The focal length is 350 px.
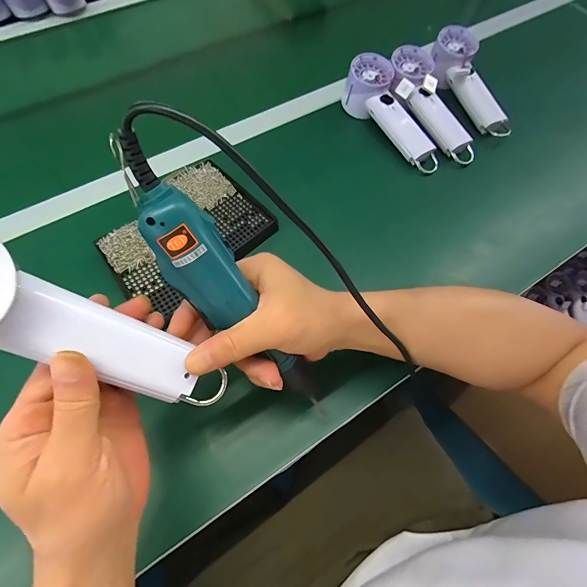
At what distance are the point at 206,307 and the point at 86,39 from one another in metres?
0.788

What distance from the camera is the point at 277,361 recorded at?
0.879 ft

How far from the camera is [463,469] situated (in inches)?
39.03

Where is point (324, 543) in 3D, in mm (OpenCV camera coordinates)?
(39, 319, 441)

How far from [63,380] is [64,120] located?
835 mm

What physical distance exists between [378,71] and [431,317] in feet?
1.342

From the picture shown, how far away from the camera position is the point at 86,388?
19.0 cm

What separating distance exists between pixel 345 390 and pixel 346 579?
0.218 meters

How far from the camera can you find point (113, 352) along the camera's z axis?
0.208 metres

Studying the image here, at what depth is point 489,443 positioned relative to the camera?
814mm

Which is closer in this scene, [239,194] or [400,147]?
[239,194]

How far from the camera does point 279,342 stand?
23.4cm

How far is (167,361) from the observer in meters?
0.224

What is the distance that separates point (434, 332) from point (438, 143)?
0.348 metres

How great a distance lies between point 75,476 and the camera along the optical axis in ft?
0.586

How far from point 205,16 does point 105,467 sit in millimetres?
1520

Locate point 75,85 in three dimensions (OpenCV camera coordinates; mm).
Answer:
(-467, -446, 740)

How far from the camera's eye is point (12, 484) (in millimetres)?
177

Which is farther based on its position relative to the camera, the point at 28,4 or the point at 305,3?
the point at 305,3

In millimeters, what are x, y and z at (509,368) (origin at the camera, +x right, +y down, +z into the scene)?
(194, 68, 311)

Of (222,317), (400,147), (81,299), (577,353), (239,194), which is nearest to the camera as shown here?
(81,299)

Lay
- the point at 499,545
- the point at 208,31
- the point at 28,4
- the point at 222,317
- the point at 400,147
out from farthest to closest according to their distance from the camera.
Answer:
the point at 208,31
the point at 28,4
the point at 400,147
the point at 499,545
the point at 222,317
